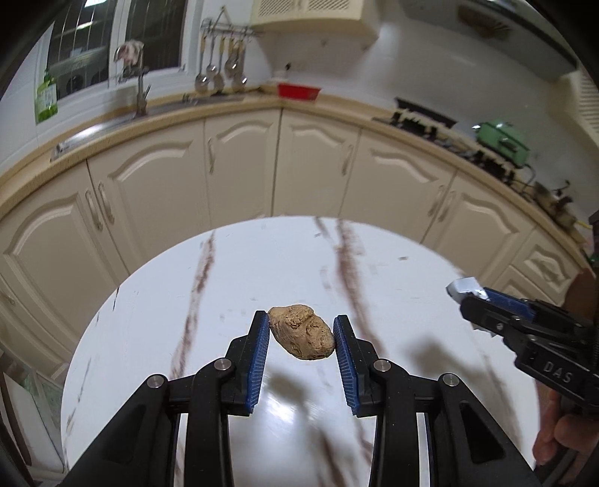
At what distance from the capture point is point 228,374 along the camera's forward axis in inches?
3.03

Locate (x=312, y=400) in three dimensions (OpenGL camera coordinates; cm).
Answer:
(0.9, -10.5, -16.2)

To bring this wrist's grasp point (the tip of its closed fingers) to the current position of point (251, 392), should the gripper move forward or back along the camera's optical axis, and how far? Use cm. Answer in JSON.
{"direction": "back", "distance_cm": 5.5}

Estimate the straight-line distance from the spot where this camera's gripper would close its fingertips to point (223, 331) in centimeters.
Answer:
9.6

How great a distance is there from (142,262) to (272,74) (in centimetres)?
152.9

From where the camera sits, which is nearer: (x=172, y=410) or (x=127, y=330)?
(x=172, y=410)

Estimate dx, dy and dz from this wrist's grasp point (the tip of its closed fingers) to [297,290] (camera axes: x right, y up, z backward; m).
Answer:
(-0.004, 0.008, -0.110)

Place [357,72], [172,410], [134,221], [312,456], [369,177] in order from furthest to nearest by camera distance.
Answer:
1. [357,72]
2. [369,177]
3. [134,221]
4. [312,456]
5. [172,410]

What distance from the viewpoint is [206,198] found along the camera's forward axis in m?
0.885

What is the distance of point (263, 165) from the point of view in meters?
1.067

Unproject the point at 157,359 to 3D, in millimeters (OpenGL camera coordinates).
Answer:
(-123, -81, -164)

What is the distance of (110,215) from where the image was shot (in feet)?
1.828

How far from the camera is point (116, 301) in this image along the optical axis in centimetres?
19.5

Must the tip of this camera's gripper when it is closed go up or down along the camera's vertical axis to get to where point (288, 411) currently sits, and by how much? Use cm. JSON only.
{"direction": "down", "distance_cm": 7.6}

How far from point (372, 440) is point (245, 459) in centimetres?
9.6

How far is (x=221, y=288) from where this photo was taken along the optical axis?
0.749 ft

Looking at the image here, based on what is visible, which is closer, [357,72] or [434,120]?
[434,120]

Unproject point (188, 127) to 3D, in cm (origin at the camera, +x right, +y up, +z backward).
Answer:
(-37.9, 46.3, -64.1)

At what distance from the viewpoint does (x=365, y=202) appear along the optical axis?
3.208 ft

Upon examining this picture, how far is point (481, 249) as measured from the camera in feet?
2.470

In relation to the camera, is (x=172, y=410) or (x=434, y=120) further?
(x=434, y=120)

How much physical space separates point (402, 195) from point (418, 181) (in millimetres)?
94

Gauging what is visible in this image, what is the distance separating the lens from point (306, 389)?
16.9 cm

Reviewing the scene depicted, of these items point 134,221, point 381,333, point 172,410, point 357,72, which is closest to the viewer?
point 172,410

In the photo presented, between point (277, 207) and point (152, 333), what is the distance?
1.174 m

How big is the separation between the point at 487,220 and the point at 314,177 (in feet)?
2.565

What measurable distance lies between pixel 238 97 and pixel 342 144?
0.568 meters
